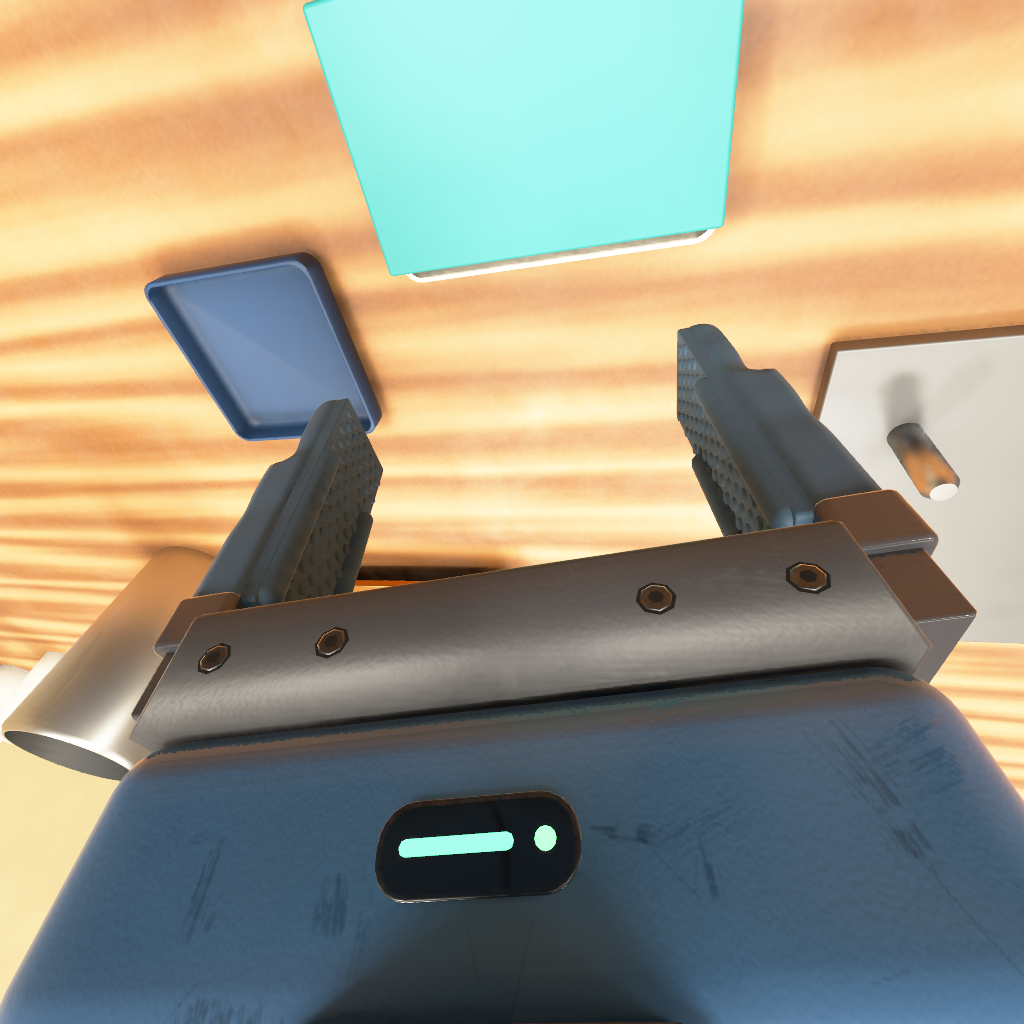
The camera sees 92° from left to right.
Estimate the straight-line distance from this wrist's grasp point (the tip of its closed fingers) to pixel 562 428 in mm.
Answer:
209

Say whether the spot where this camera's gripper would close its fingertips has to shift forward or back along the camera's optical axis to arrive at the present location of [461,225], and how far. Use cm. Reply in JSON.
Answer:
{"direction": "forward", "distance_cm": 8.2}

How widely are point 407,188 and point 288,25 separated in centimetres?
9.5

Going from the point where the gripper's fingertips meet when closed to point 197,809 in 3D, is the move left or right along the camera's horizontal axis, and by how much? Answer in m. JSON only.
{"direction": "left", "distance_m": 0.035}

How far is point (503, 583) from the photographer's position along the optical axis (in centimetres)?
6.8

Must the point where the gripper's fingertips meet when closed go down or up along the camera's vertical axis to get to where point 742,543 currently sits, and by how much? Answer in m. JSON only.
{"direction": "down", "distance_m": 0.036}

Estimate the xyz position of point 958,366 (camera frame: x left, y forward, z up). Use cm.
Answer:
(-24.4, 27.1, 7.9)

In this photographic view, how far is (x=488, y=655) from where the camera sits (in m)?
0.06

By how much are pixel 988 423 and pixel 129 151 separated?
51.3 centimetres

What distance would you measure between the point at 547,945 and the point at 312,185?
0.34m

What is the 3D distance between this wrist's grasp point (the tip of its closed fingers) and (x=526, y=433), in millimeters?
215

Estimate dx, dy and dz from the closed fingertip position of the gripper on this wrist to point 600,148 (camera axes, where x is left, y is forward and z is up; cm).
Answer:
(-3.5, 5.3, 11.7)

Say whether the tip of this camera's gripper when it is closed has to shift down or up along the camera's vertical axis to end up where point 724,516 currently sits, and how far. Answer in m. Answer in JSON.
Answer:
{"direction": "down", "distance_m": 0.033}

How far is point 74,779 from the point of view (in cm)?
147.9

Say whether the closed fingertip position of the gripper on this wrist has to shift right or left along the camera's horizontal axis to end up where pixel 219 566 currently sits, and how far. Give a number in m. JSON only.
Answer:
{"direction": "left", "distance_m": 0.060}

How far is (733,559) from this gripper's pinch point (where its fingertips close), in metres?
0.10

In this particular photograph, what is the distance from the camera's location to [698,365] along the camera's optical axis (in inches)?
4.71

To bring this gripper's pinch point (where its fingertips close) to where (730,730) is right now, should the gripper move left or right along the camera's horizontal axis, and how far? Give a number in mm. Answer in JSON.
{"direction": "right", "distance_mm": 20}

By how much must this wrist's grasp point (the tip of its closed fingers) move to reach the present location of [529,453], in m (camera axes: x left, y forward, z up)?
(-0.012, 0.225, 0.012)

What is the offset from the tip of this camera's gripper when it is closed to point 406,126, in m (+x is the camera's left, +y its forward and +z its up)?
(0.045, 0.059, 0.131)
